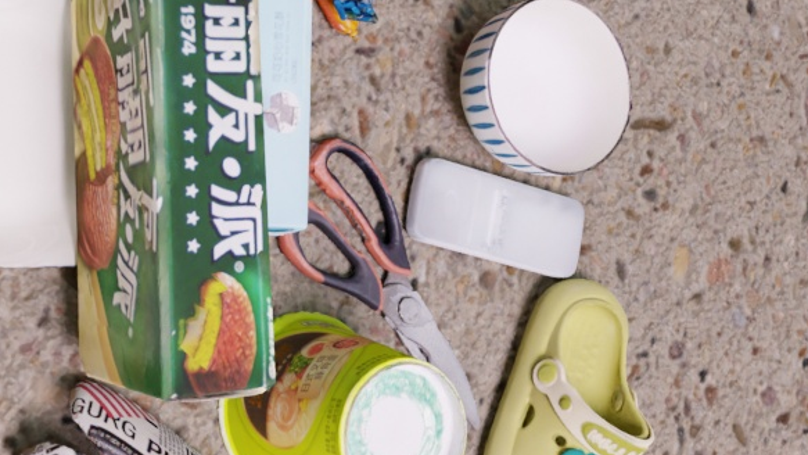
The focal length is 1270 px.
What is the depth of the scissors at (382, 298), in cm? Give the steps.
Opposite edges: (329, 137), (476, 429)
Actual span across the line of sight ≈ 20.6 cm
Span in the image = sqrt((476 - 329)^2 + (429 - 137)^2) = 327 px
Distance from the camera = focal length * actual span / span in the image = 1270 * 20.6 / 327 = 80.0 cm
